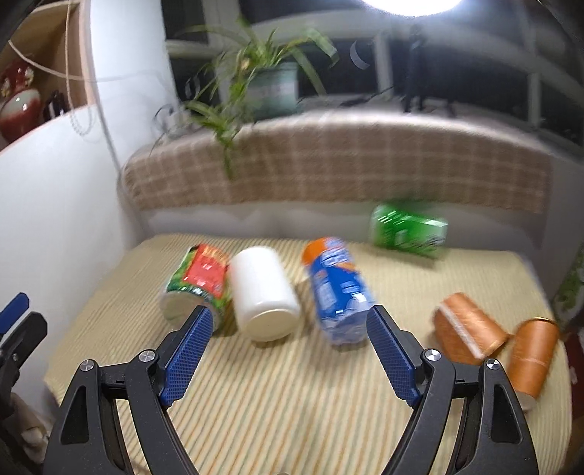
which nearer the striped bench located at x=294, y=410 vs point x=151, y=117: The striped bench located at x=294, y=410.
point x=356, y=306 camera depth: 206 millimeters.
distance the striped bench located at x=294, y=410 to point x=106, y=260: 551 millimeters.
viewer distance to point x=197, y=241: 461 millimeters.
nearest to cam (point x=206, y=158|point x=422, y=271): Point x=422, y=271.
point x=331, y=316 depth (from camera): 211 millimeters.
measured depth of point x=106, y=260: 447 millimeters.
